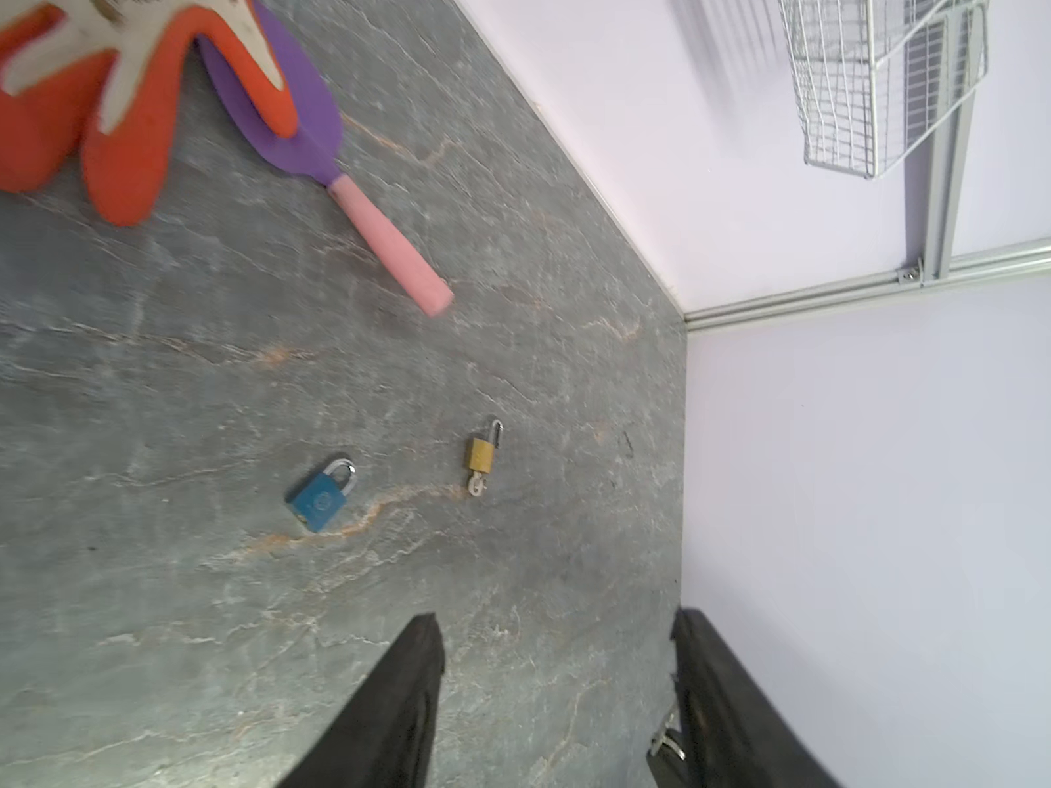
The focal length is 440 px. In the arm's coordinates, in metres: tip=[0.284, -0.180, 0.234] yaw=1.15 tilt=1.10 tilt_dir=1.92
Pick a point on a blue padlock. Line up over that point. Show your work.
Blue padlock: pixel (315, 504)
Going straight down, the gripper lands at: (175, 558)
Offset right in the image ≈ 0.059 m
Offset up in the image ≈ 0.022 m
Image right, in the arm's axes = (cos(yaw), sin(yaw)) = (cos(1.15), sin(1.15)) = (0.408, 0.913)
Image up, in the arm's axes = (-sin(yaw), cos(yaw)) = (-0.913, 0.408)
Move = offset right × image right + offset up × image up = 0.059 × (0.408, 0.913) + 0.022 × (-0.913, 0.408) = (0.004, 0.063) m
Goal = tip + move = (0.284, -0.180) + (0.004, 0.063) = (0.288, -0.117) m
Distance to move = √(0.004² + 0.063²) = 0.063 m
Already lined up (within 0.02 m)? 0.063 ≥ 0.02, so no
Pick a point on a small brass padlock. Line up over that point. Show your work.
Small brass padlock: pixel (482, 447)
Going straight down, the gripper lands at: (175, 558)
Offset right in the image ≈ 0.197 m
Offset up in the image ≈ 0.063 m
Image right, in the arm's axes = (cos(yaw), sin(yaw)) = (cos(1.15), sin(1.15)) = (0.408, 0.913)
Image up, in the arm's axes = (-sin(yaw), cos(yaw)) = (-0.913, 0.408)
Move = offset right × image right + offset up × image up = 0.197 × (0.408, 0.913) + 0.063 × (-0.913, 0.408) = (0.023, 0.206) m
Goal = tip + move = (0.284, -0.180) + (0.023, 0.206) = (0.307, 0.026) m
Distance to move = √(0.023² + 0.206²) = 0.207 m
Already lined up (within 0.02 m)? 0.207 ≥ 0.02, so no
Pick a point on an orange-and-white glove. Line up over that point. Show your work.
Orange-and-white glove: pixel (35, 77)
Going straight down, the gripper lands at: (175, 558)
Offset right in the image ≈ -0.078 m
Offset up in the image ≈ 0.183 m
Image right, in the arm's axes = (cos(yaw), sin(yaw)) = (cos(1.15), sin(1.15)) = (0.408, 0.913)
Image up, in the arm's axes = (-sin(yaw), cos(yaw)) = (-0.913, 0.408)
Move = offset right × image right + offset up × image up = -0.078 × (0.408, 0.913) + 0.183 × (-0.913, 0.408) = (-0.199, 0.003) m
Goal = tip + move = (0.284, -0.180) + (-0.199, 0.003) = (0.085, -0.177) m
Distance to move = √((-0.199)² + 0.003²) = 0.199 m
Already lined up (within 0.02 m)? 0.199 ≥ 0.02, so no
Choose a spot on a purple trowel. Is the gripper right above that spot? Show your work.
Purple trowel: pixel (302, 154)
Going straight down, the gripper lands at: (175, 558)
Offset right in the image ≈ 0.030 m
Offset up in the image ≈ 0.225 m
Image right, in the arm's axes = (cos(yaw), sin(yaw)) = (cos(1.15), sin(1.15)) = (0.408, 0.913)
Image up, in the arm's axes = (-sin(yaw), cos(yaw)) = (-0.913, 0.408)
Move = offset right × image right + offset up × image up = 0.030 × (0.408, 0.913) + 0.225 × (-0.913, 0.408) = (-0.193, 0.119) m
Goal = tip + move = (0.284, -0.180) + (-0.193, 0.119) = (0.091, -0.061) m
Distance to move = √((-0.193)² + 0.119²) = 0.227 m
Lined up (within 0.02 m)? 0.227 ≥ 0.02, so no
